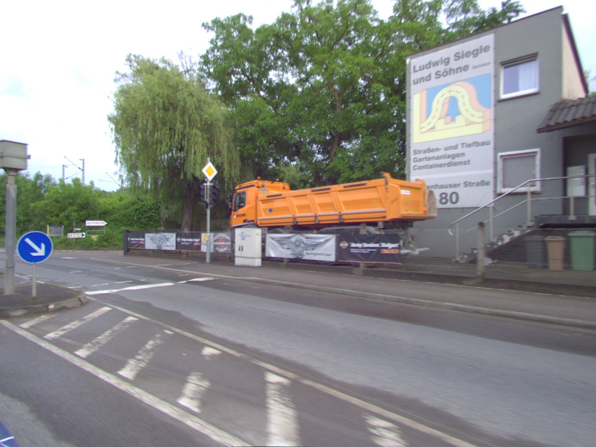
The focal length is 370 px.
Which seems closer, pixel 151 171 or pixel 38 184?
pixel 151 171

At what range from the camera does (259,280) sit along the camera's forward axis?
10584 millimetres

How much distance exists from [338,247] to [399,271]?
1.89 meters

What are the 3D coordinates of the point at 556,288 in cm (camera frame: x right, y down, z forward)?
(529, 131, 805)

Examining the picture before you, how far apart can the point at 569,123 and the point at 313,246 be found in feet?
23.7

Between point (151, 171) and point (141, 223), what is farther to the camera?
point (141, 223)

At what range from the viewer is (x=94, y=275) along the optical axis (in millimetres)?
12562

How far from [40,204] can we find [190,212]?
18.9 metres

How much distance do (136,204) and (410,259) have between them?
120ft

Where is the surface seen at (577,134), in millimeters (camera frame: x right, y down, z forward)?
(8650, -2690, 12220)

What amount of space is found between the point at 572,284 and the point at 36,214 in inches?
1604

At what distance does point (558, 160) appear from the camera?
1247 centimetres

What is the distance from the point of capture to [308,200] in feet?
44.2

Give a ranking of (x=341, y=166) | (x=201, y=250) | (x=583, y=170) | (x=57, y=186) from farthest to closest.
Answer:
(x=57, y=186), (x=341, y=166), (x=201, y=250), (x=583, y=170)

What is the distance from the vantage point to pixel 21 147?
7.28 metres

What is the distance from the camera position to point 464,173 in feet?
46.7

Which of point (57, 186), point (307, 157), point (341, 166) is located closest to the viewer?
point (341, 166)

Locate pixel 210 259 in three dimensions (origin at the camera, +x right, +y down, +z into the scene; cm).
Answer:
(-451, 180, 1878)

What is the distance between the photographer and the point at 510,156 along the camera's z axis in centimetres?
1344

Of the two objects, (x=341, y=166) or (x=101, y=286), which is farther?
(x=341, y=166)

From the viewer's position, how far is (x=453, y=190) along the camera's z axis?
47.5 ft

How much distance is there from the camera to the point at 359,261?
11067mm

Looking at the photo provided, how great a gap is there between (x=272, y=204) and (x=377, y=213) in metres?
4.66
